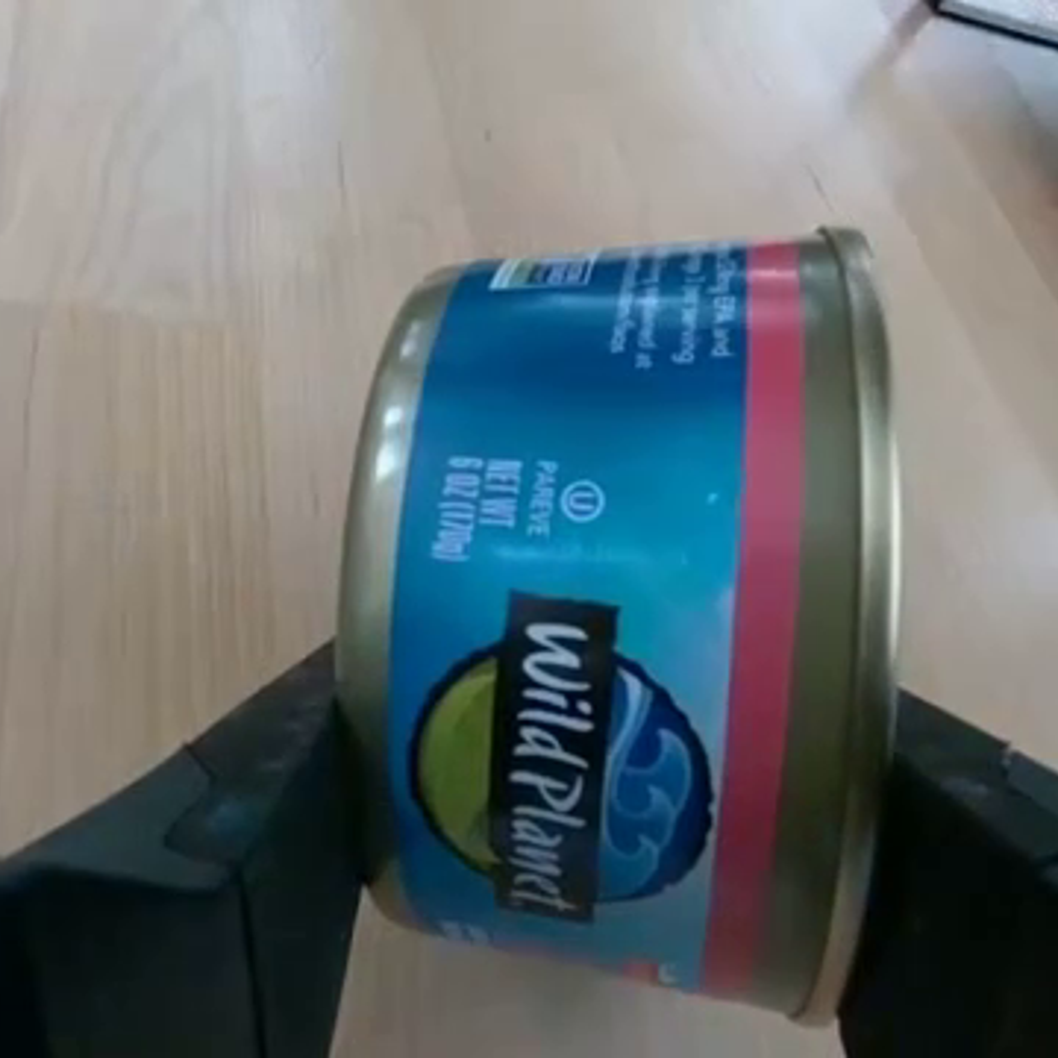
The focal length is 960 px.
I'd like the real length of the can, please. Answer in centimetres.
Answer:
6.8
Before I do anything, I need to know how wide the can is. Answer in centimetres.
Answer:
4.5
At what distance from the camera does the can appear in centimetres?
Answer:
7.6
